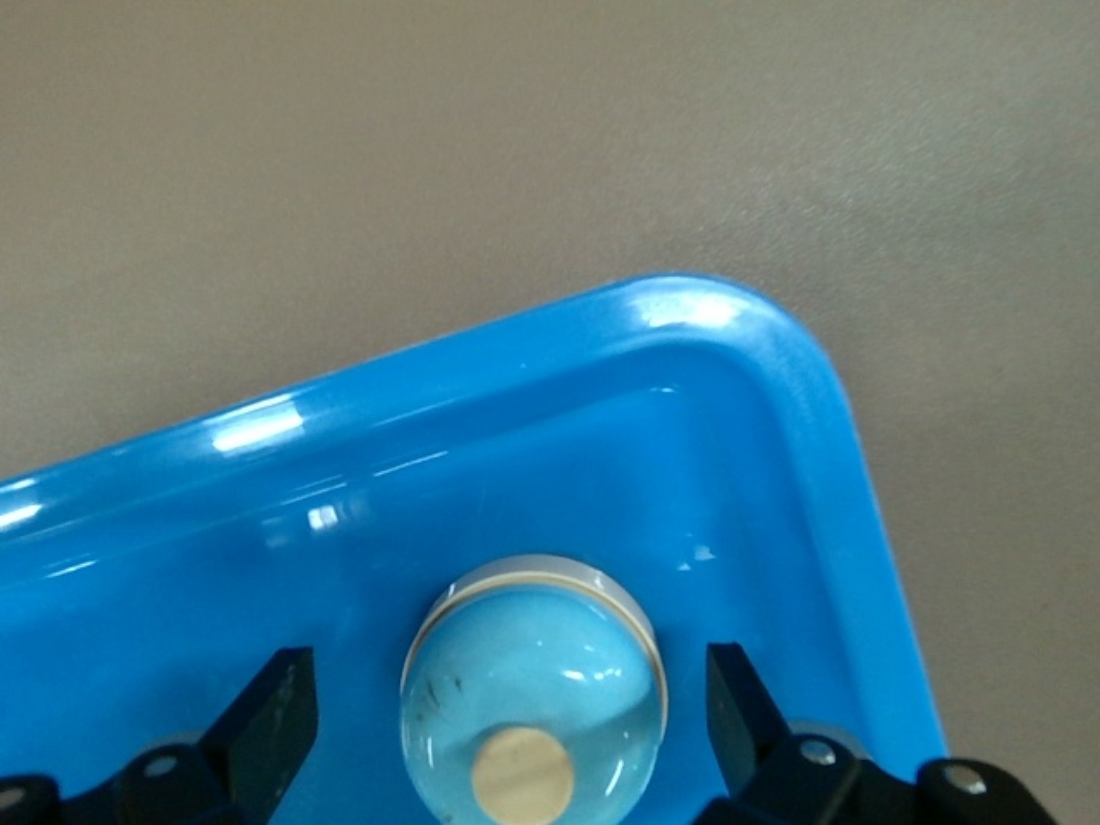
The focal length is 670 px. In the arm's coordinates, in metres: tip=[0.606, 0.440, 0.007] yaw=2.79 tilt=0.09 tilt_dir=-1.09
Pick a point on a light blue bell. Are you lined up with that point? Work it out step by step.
Light blue bell: at (535, 688)
Going straight down, the gripper lands at: (510, 657)
Error right in the image ≈ 0.008 m
Error up in the image ≈ 0.006 m, ignoring height (the point only appears below the landing spot because of the viewpoint)
Image right, in the arm's axes = (cos(yaw), sin(yaw)) = (cos(2.79), sin(2.79)) = (-0.939, 0.344)
Image up, in the arm's axes = (-sin(yaw), cos(yaw)) = (-0.344, -0.939)
Move = error right × image right + error up × image up = 0.008 × (-0.939, 0.344) + 0.006 × (-0.344, -0.939) = (-0.010, -0.003) m
New position = tip + move = (0.606, 0.440) + (-0.010, -0.003) = (0.596, 0.437) m
Distance to move = √((-0.010)² + (-0.003)²) = 0.010 m
Lined up (within 0.02 m)? 0.010 < 0.02, so yes
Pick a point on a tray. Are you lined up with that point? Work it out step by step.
Tray: at (516, 428)
Going straight down, the gripper lands at: (510, 657)
Error right in the image ≈ 0.002 m
Error up in the image ≈ 0.056 m
Image right, in the arm's axes = (cos(yaw), sin(yaw)) = (cos(2.79), sin(2.79)) = (-0.939, 0.344)
Image up, in the arm's axes = (-sin(yaw), cos(yaw)) = (-0.344, -0.939)
Move = error right × image right + error up × image up = 0.002 × (-0.939, 0.344) + 0.056 × (-0.344, -0.939) = (-0.021, -0.052) m
New position = tip + move = (0.606, 0.440) + (-0.021, -0.052) = (0.585, 0.388) m
Distance to move = √((-0.021)² + (-0.052)²) = 0.056 m
Lined up (within 0.02 m)? 0.056 ≥ 0.02, so no
